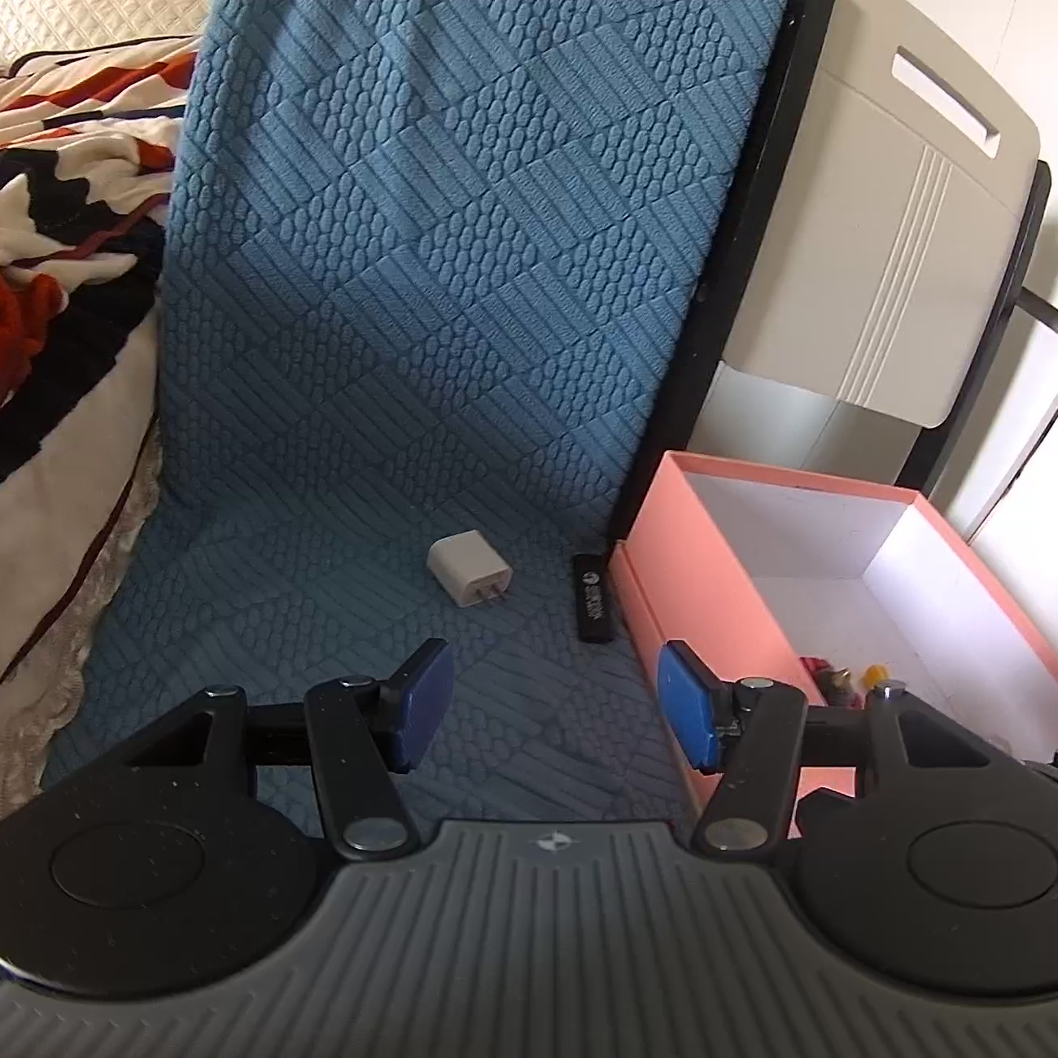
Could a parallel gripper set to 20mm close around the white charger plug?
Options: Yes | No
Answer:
No
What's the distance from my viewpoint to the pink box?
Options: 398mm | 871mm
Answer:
398mm
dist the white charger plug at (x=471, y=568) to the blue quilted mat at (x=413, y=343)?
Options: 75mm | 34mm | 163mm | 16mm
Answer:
163mm
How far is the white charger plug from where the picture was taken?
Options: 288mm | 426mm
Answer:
426mm
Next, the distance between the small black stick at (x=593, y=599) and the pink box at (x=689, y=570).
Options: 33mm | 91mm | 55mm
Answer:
91mm
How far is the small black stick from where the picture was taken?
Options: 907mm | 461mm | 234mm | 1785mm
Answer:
461mm
